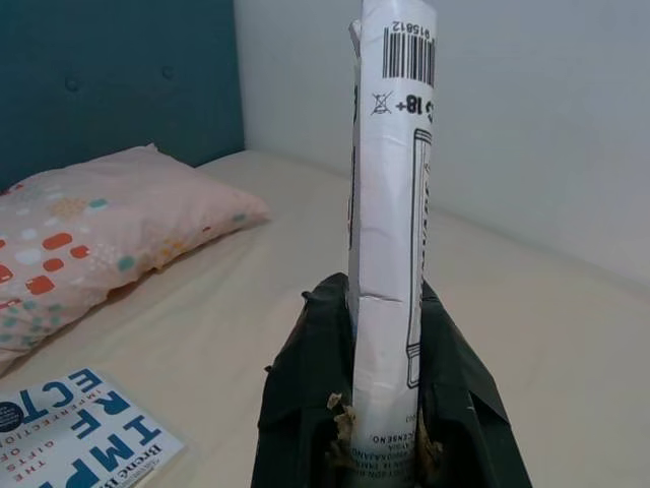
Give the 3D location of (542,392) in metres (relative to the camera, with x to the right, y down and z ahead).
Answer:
(0.276, 0.193, 0.523)

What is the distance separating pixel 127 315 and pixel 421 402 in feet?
2.20

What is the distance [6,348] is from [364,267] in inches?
25.40

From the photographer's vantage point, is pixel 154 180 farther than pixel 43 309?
Yes

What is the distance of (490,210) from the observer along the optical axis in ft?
2.75

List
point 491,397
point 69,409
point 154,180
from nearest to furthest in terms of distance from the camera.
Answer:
point 491,397 < point 69,409 < point 154,180

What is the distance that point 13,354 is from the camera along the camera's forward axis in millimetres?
545

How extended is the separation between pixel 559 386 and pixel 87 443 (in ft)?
1.86

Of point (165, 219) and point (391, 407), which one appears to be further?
point (165, 219)

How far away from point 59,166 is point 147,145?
0.18 m

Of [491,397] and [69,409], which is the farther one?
[69,409]

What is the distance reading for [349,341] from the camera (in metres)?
0.07

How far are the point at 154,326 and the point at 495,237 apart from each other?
646 millimetres

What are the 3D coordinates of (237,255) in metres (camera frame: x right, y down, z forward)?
(-0.168, 0.028, 0.777)

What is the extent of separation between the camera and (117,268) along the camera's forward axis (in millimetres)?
639

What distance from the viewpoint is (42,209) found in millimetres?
645

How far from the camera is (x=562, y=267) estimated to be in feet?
2.47

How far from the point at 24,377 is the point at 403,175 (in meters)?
0.66

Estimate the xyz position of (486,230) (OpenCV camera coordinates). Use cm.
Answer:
(33.1, -2.2, 84.6)

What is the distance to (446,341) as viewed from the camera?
0.07m

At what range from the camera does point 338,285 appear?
0.280ft

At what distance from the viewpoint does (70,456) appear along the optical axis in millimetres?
432

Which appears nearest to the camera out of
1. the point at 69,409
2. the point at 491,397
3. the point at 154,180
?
the point at 491,397
